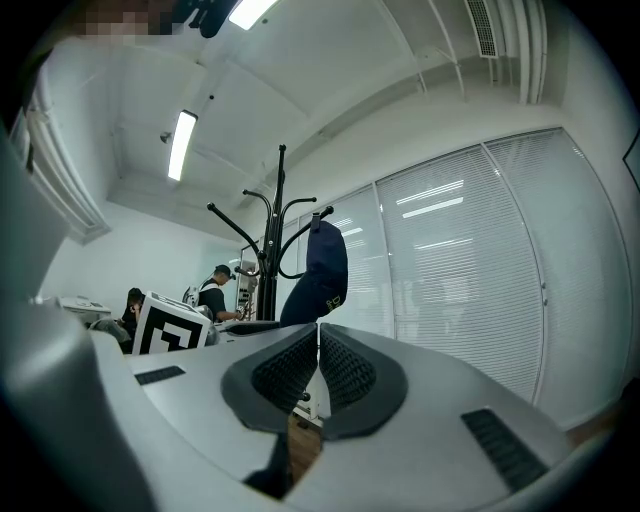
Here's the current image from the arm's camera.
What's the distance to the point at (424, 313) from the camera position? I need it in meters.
0.900
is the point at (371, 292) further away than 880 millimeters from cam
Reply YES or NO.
YES
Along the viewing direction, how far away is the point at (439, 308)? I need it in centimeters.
84.4
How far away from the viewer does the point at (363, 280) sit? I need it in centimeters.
124.2
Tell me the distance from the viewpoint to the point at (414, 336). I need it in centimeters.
90.3
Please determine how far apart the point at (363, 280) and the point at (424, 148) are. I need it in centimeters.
134.7
